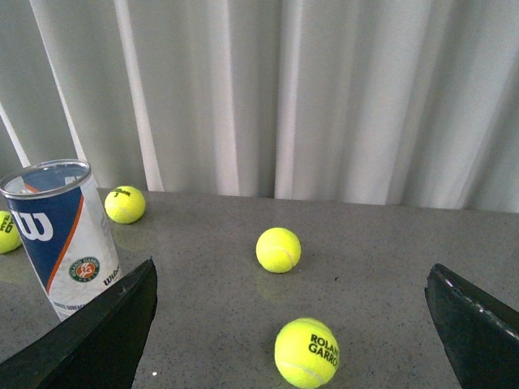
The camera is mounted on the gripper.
**Question:** Determine the left-right offset of the can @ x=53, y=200 from the fingertips. Tell me briefly.
**Answer:** Just about 184 mm to the left.

**Question:** How much distance separates the camera from the can? Tell me briefly.
**Answer:** Close to 272 mm.

